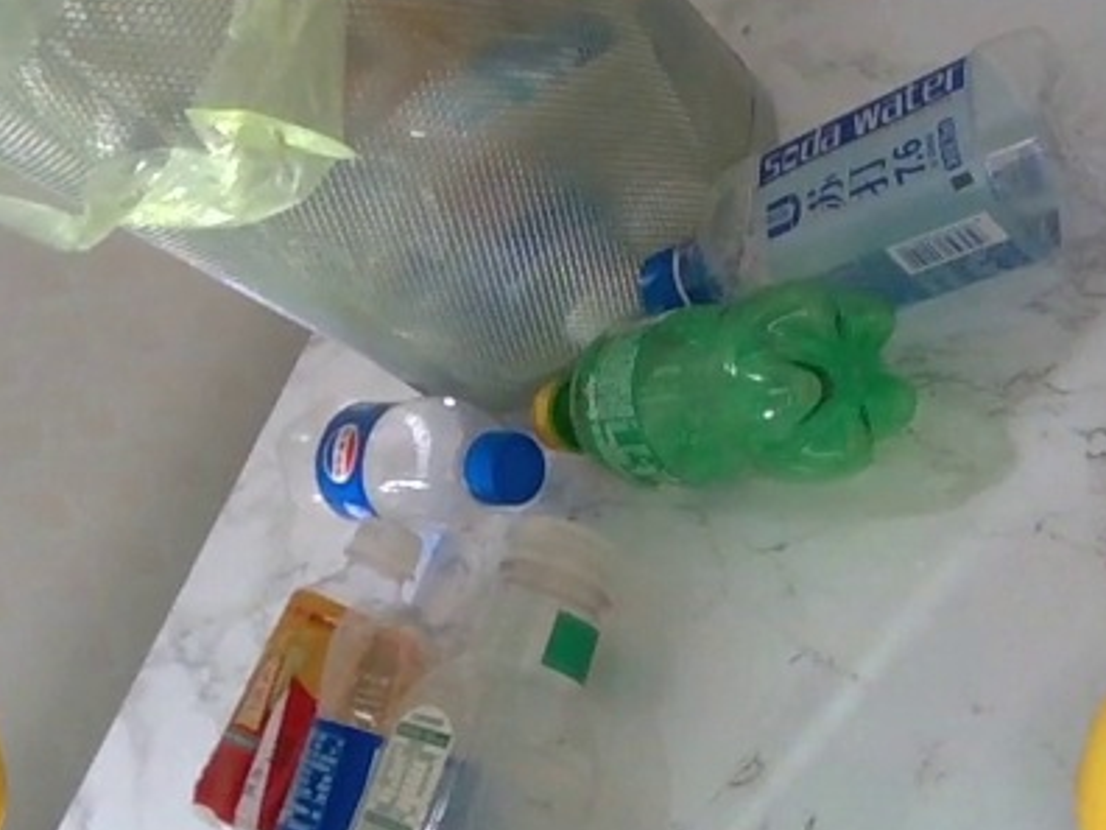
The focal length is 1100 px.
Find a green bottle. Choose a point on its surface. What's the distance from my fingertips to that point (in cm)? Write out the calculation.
Where the fingertips would meet: pixel (539, 749), depth ≈ 9.3 cm
Green bottle: pixel (744, 395), depth ≈ 32.6 cm
Forward = object depth - fingertip depth = 32.6 - 9.3 = 23.3 cm
Right of the fingertips ≈ 6.2 cm
Down from the fingertips ≈ -1.5 cm
Distance = √(forward² + right² + down²) = √(23.3² + 6.2² + (-1.5)²) = 24.2 cm
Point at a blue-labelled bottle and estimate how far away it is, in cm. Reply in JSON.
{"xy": [897, 194], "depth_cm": 32.4}
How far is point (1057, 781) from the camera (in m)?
0.257
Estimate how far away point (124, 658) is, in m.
0.723
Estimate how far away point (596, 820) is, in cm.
35.0
